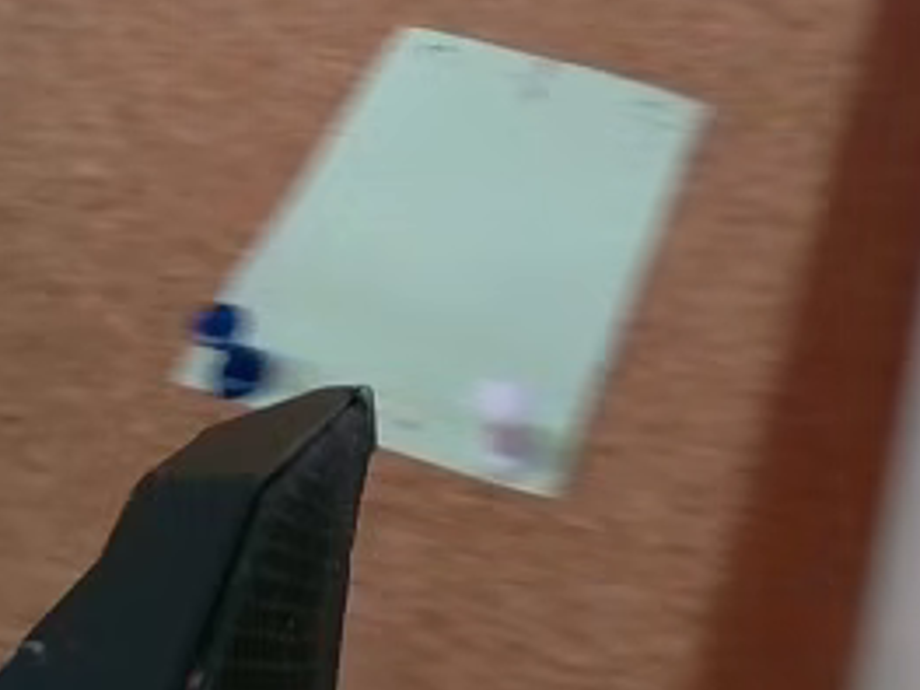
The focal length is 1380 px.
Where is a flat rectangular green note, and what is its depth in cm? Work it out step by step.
Pixel: (456, 246)
Edges: (295, 191), (628, 310)
Apparent size = √((628 - 295)² + (310 - 191)²) = 354 px
True size ≈ 5.1 cm
Depth = focal length · true size / apparent size = 1380 · 5.1 / 354 = 19.9 cm
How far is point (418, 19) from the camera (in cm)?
22.2
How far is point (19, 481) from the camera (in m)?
0.163
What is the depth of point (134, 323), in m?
0.179
